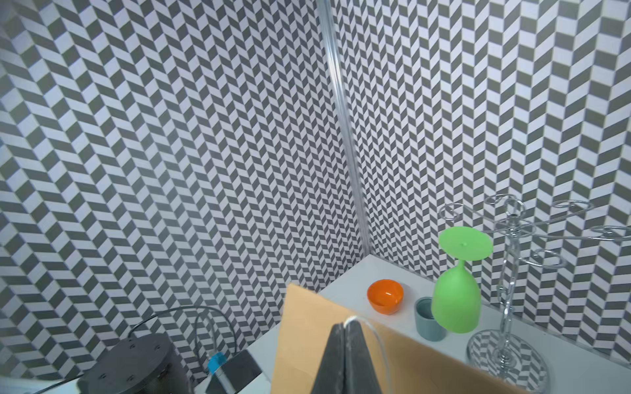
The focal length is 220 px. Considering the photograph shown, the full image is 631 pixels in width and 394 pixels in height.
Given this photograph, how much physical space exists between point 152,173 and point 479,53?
77.3cm

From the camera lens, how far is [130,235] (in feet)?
1.679

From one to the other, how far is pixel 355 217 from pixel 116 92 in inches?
31.68

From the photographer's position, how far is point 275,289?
2.507 ft

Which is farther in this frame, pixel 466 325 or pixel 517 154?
pixel 517 154

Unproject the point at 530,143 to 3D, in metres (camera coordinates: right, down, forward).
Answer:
(0.414, -0.112, 0.445)

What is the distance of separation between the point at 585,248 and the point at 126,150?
0.969m

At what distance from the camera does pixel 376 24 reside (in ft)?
2.058

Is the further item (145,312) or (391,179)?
(391,179)

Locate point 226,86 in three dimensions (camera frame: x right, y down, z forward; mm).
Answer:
(-264, -292, 592)

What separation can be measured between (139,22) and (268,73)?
11.66 inches

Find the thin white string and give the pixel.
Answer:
[355, 318]

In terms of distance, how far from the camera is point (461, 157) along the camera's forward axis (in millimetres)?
562

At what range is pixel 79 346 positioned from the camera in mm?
486

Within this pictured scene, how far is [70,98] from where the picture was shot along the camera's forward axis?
0.429 m

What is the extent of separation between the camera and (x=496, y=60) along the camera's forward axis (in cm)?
45.1

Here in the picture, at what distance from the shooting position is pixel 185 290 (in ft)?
1.948

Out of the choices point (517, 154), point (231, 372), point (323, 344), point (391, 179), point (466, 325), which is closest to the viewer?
point (323, 344)
